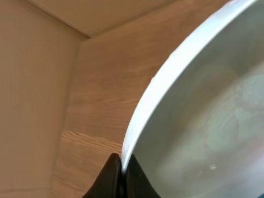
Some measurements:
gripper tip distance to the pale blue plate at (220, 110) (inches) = 3.2
